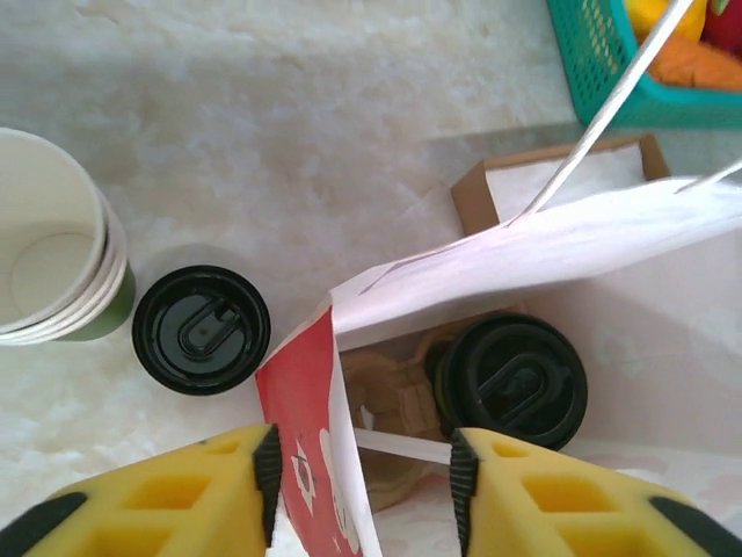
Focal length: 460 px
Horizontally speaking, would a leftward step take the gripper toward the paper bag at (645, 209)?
No.
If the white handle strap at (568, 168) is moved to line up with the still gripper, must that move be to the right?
No.
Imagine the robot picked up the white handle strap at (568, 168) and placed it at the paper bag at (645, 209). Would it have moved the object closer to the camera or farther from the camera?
Farther.
